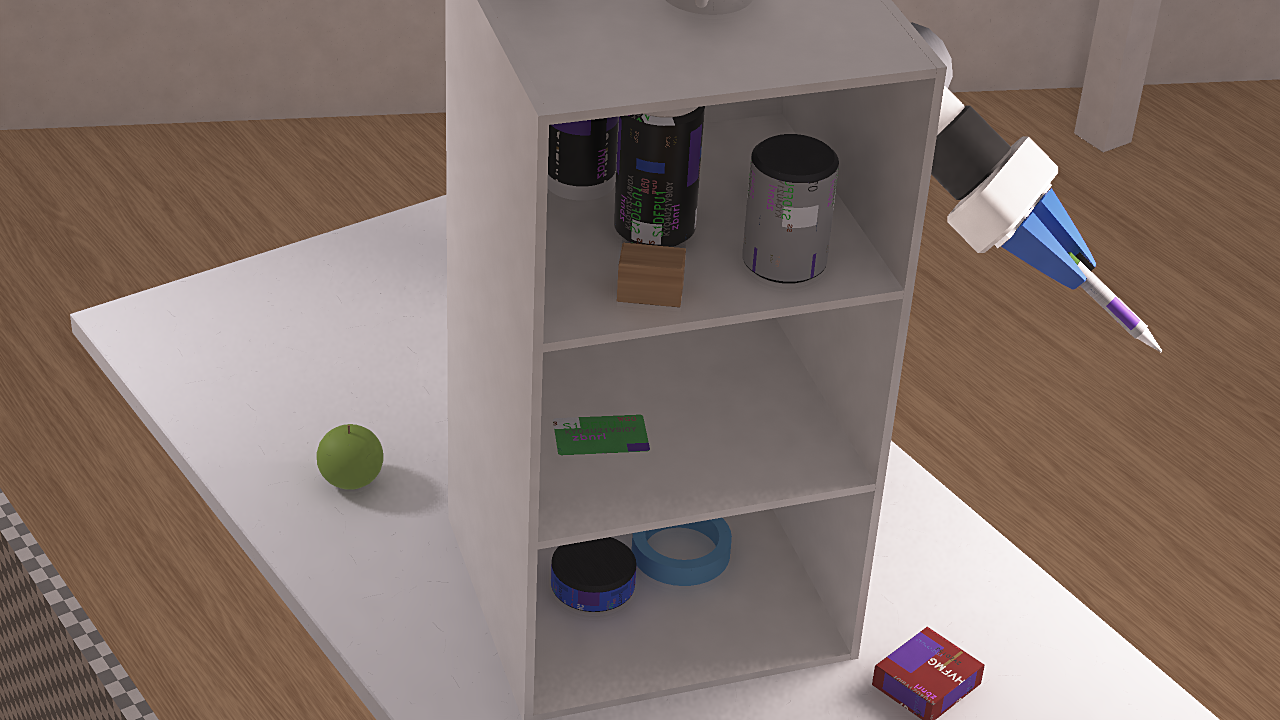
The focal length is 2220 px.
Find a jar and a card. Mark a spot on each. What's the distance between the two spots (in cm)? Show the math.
Jar: at (658, 176), depth ≈ 189.0 cm
Card: at (601, 434), depth ≈ 207.9 cm
Gap in the image plane ≈ 23.2 cm
Depth gap = 207.9 − 189.0 = 18.9 cm
Straight-line distance = √(gap in the image plane² + depth gap²) = √(23.2² + 18.9²) = 29.9 cm
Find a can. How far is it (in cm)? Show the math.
Position in the image: (789, 208)
Edge pixels: (781, 282), (797, 134)
Apparent size = √((797 − 781)² + (282 − 134)²) = 149 px
Physical size ≈ 12.7 cm
Depth = focal length × physical size / apparent size = 2220 × 12.7 / 149 = 189.2 cm
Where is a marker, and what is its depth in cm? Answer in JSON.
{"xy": [1115, 306], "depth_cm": 220.4}
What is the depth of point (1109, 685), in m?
2.168
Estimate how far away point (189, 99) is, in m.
4.646
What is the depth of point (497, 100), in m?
1.814
